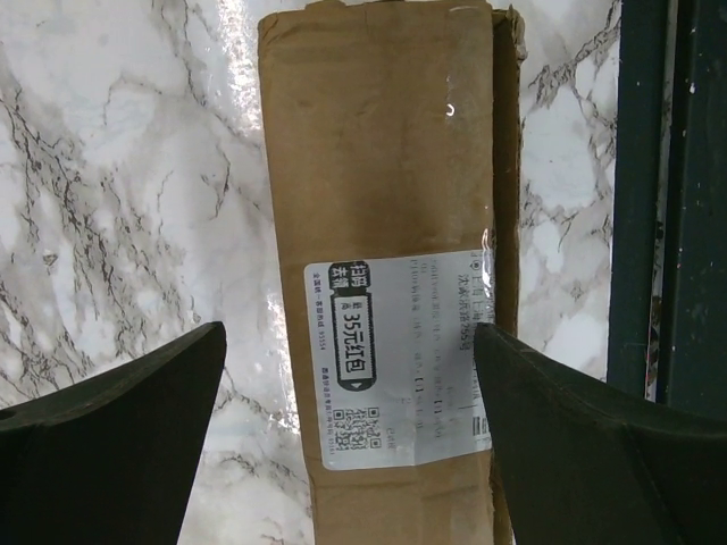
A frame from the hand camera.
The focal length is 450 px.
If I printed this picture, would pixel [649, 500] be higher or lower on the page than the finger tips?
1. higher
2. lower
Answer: 2
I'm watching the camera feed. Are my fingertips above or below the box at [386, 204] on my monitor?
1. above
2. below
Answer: 2
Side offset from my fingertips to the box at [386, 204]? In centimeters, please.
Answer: right by 1.3 centimeters
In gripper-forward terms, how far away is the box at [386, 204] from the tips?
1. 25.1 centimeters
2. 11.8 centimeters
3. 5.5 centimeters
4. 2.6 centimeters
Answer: 4
